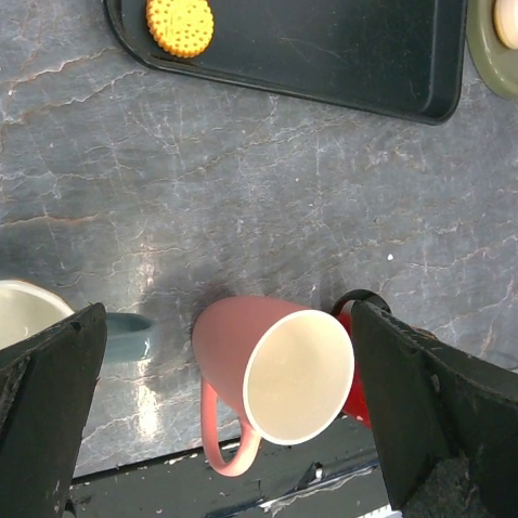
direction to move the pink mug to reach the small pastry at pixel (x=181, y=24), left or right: left
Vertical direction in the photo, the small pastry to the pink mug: down.
